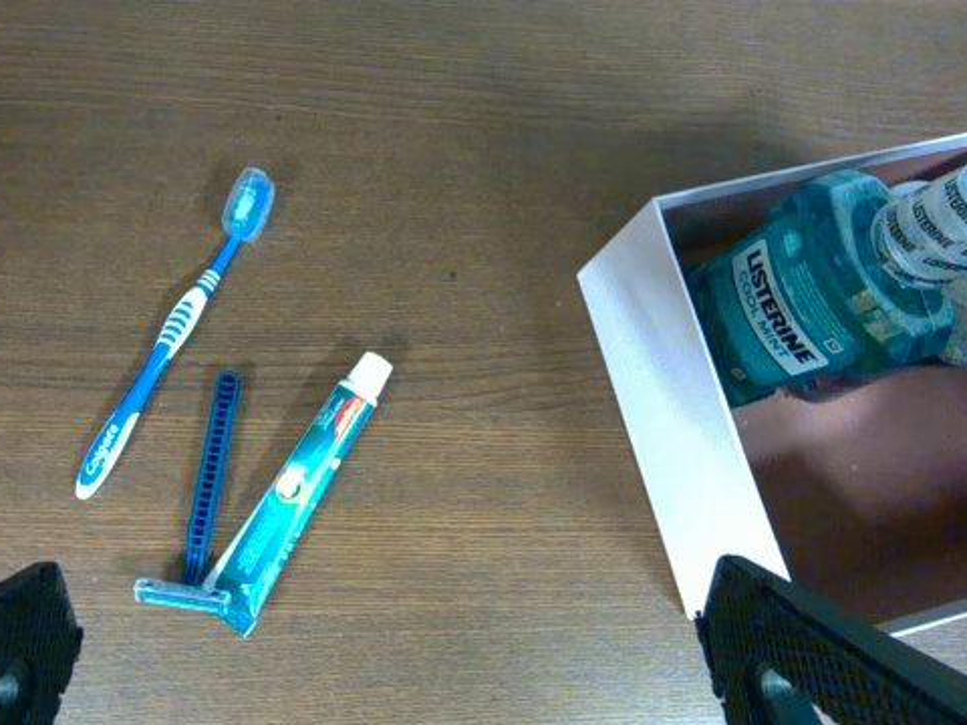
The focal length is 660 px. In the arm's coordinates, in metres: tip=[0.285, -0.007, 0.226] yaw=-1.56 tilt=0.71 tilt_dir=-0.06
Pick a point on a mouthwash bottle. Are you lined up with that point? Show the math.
Mouthwash bottle: pixel (820, 303)
Spot straight below the gripper: (359, 548)
Gap right in the image ~ 0.166 m
Gap up in the image ~ 0.092 m
Image right, in the arm's axes = (cos(yaw), sin(yaw)) = (cos(-1.56), sin(-1.56)) = (0.011, -1.000)
Image up, in the arm's axes = (-sin(yaw), cos(yaw)) = (1.000, 0.011)
Move = gap right * image right + gap up * image up = 0.166 * (0.011, -1.000) + 0.092 * (1.000, 0.011) = (0.094, -0.165) m
Target = tip + move = (0.285, -0.007) + (0.094, -0.165) = (0.379, -0.172) m
Distance to move = sqrt(0.094**2 + (-0.165)**2) = 0.190 m
Lined up (within 0.02 m)? 0.190 >= 0.02, so no
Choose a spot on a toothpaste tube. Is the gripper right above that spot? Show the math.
Toothpaste tube: pixel (234, 593)
Spot straight below the gripper: (359, 548)
Gap right in the image ~ -0.057 m
Gap up in the image ~ -0.020 m
Image right, in the arm's axes = (cos(yaw), sin(yaw)) = (cos(-1.56), sin(-1.56)) = (0.011, -1.000)
Image up, in the arm's axes = (-sin(yaw), cos(yaw)) = (1.000, 0.011)
Move = gap right * image right + gap up * image up = -0.057 * (0.011, -1.000) + (-0.020) * (1.000, 0.011) = (-0.021, 0.057) m
Target = tip + move = (0.285, -0.007) + (-0.021, 0.057) = (0.264, 0.050) m
Distance to move = sqrt((-0.021)**2 + 0.057**2) = 0.061 m
Lined up (within 0.02 m)? 0.061 >= 0.02, so no
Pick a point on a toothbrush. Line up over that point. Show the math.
Toothbrush: pixel (246, 210)
Spot straight below the gripper: (359, 548)
Gap right in the image ~ -0.063 m
Gap up in the image ~ 0.169 m
Image right, in the arm's axes = (cos(yaw), sin(yaw)) = (cos(-1.56), sin(-1.56)) = (0.011, -1.000)
Image up, in the arm's axes = (-sin(yaw), cos(yaw)) = (1.000, 0.011)
Move = gap right * image right + gap up * image up = -0.063 * (0.011, -1.000) + 0.169 * (1.000, 0.011) = (0.168, 0.065) m
Target = tip + move = (0.285, -0.007) + (0.168, 0.065) = (0.453, 0.058) m
Distance to move = sqrt(0.168**2 + 0.065**2) = 0.180 m
Lined up before the move (within 0.02 m)? 0.180 >= 0.02, so no
